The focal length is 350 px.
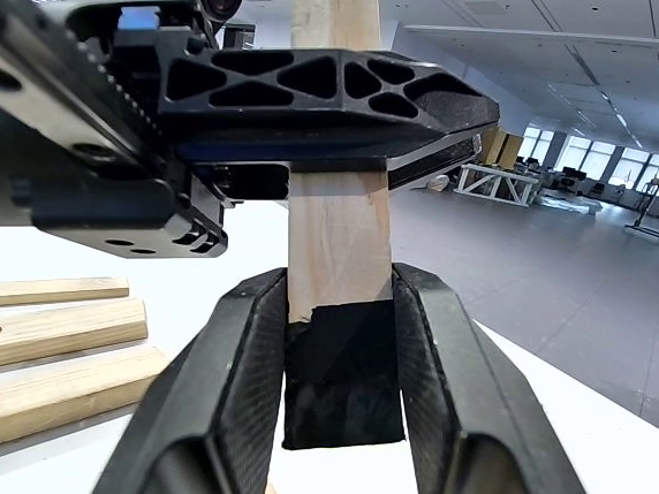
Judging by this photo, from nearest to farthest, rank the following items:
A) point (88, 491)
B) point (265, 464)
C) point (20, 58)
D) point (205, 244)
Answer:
point (20, 58) → point (265, 464) → point (205, 244) → point (88, 491)

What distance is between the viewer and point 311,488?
8.88 inches

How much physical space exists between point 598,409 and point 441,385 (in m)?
0.443

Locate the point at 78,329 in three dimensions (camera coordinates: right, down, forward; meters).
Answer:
(-0.205, 0.068, 0.288)

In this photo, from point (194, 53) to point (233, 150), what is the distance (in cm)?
2.4

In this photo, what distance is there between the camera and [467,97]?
0.102 m

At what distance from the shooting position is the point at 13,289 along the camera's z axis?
0.329 m

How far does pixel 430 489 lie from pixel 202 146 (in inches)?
3.48

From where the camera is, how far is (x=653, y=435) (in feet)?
1.133

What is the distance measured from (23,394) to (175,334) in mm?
127

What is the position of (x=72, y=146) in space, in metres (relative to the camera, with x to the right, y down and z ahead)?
(-0.052, -0.020, 0.071)

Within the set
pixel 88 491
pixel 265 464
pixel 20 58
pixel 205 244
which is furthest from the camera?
pixel 88 491

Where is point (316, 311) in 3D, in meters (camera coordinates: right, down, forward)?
(-0.003, 0.017, 0.093)

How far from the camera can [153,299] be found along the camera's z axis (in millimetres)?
386

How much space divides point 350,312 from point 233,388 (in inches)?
1.66

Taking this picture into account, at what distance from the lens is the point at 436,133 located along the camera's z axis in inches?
3.67

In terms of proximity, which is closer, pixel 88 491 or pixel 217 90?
pixel 217 90

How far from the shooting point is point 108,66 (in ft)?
0.272

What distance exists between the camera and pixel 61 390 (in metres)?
0.229

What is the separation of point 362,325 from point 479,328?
0.033 meters

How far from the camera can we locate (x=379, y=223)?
9.8cm

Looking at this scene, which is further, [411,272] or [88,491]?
[88,491]

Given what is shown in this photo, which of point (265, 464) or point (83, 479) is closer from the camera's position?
point (265, 464)
